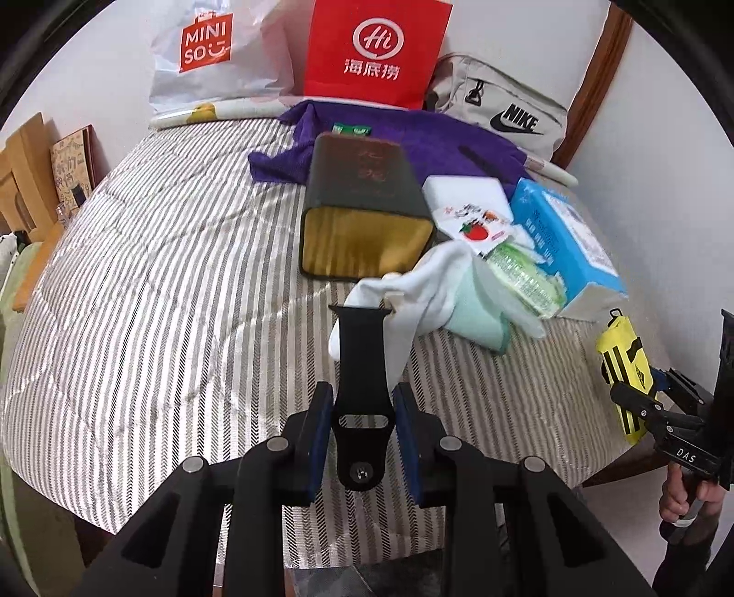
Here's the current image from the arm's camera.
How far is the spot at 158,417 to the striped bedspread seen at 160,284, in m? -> 0.096 meters.
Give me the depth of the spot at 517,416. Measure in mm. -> 166 millimeters.
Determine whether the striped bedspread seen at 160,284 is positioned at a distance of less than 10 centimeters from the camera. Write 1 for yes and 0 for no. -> 0
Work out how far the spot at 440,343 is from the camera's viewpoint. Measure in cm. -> 18.5 centimeters.
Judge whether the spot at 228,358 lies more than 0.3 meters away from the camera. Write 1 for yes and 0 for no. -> 0
